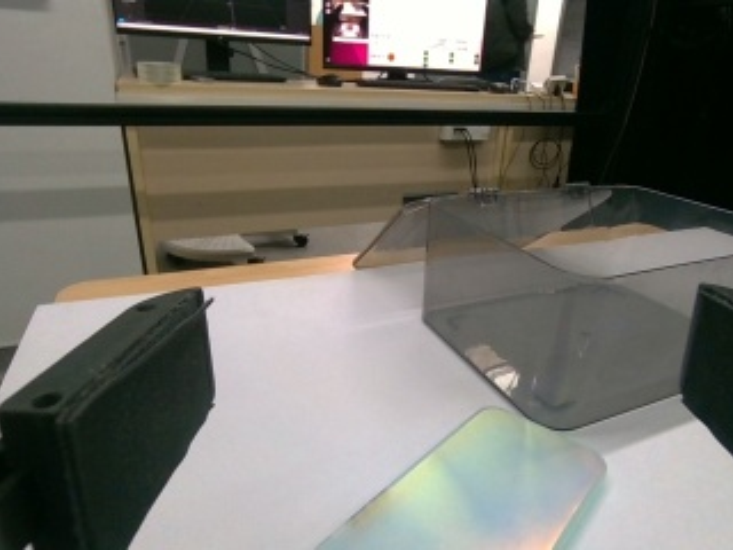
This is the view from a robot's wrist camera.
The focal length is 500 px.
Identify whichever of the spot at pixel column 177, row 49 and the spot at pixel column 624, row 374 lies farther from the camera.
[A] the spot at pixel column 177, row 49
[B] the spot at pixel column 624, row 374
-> [A] the spot at pixel column 177, row 49
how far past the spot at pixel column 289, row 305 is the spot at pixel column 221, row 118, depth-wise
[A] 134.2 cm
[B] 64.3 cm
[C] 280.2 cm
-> [B] 64.3 cm
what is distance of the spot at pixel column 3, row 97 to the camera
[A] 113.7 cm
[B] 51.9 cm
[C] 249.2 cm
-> [A] 113.7 cm
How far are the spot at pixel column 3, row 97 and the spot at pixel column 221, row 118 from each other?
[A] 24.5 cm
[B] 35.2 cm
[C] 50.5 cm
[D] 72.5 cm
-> [C] 50.5 cm
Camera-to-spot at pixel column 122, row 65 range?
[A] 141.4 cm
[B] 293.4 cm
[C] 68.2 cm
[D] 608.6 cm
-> [A] 141.4 cm
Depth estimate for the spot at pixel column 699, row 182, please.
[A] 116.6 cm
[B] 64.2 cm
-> [A] 116.6 cm
